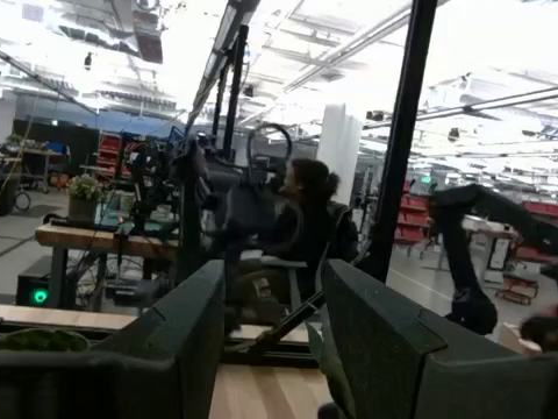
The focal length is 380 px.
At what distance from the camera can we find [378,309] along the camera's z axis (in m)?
0.08

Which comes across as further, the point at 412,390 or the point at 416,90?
the point at 416,90

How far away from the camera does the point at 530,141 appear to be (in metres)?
5.37

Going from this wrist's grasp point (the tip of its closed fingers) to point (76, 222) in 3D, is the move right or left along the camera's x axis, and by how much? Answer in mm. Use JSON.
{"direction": "left", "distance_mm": 992}

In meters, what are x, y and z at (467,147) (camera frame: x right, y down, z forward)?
(2.643, -0.875, 5.534)

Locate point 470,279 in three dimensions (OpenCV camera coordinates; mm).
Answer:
(410, 152, 845)

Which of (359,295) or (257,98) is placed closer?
(359,295)

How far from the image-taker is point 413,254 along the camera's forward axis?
5923 mm

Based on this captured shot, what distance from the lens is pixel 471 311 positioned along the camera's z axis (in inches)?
32.87

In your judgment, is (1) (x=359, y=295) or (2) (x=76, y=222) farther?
(2) (x=76, y=222)

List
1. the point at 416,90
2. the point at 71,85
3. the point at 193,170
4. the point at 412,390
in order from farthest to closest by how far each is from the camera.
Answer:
the point at 71,85
the point at 416,90
the point at 193,170
the point at 412,390

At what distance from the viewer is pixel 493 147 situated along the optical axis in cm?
548.3

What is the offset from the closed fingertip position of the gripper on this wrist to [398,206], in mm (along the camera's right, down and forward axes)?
(232, -26, 654)

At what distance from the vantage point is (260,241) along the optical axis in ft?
1.49

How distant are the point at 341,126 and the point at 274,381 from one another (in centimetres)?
450.3

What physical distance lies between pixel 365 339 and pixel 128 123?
5815 millimetres

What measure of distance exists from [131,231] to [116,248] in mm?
145

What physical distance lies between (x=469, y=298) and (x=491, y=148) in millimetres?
5399

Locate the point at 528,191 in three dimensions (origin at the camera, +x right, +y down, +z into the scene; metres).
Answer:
(3.376, -0.244, 5.400)

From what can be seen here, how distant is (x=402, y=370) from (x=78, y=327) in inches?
30.51

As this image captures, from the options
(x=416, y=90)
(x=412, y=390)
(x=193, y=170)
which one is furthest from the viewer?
(x=416, y=90)

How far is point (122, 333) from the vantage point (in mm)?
61

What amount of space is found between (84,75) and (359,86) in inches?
149.63

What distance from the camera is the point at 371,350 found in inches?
3.10

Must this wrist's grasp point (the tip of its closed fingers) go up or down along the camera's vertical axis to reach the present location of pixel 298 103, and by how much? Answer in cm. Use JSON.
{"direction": "up", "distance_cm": 151.5}

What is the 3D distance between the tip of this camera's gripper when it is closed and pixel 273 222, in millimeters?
358

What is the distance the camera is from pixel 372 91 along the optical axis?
5046 mm
